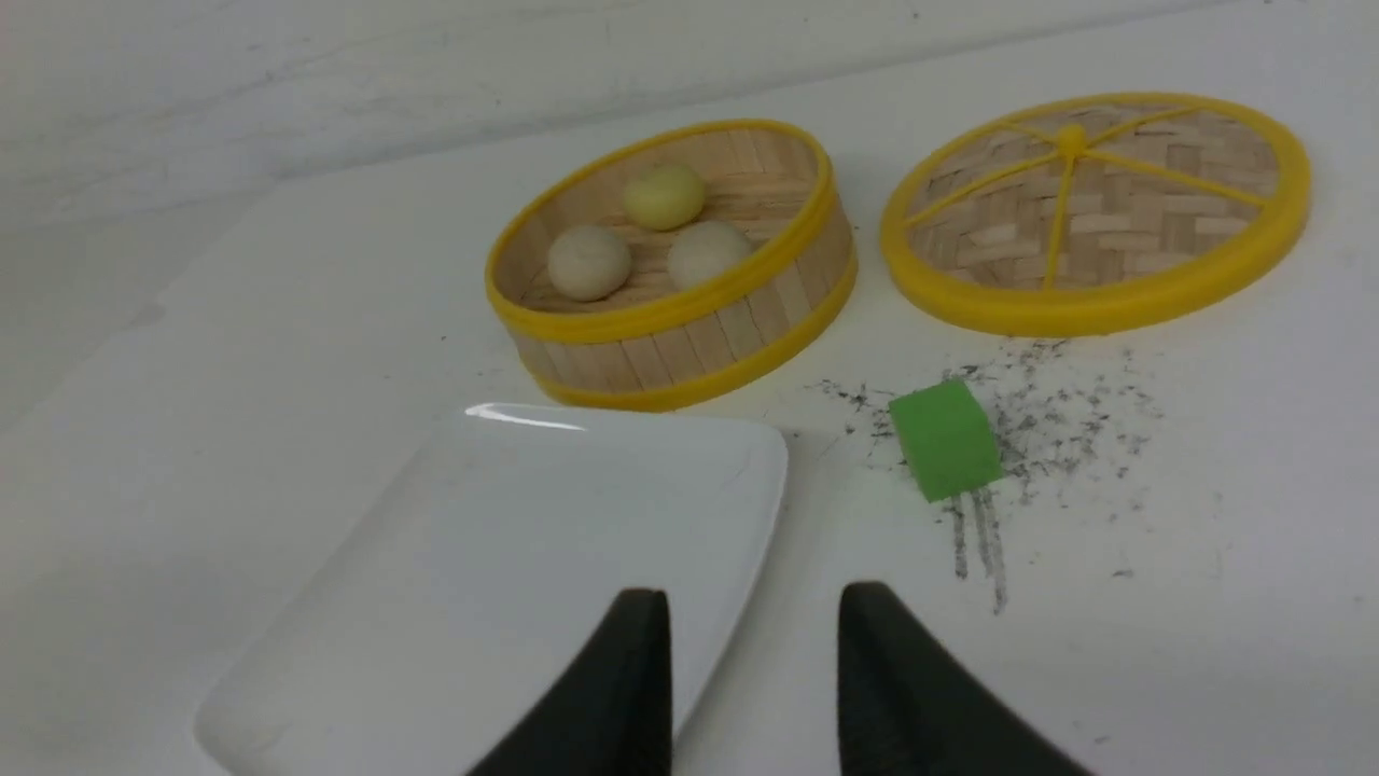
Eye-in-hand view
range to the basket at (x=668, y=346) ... 0.469 meters
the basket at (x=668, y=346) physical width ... 0.183 meters
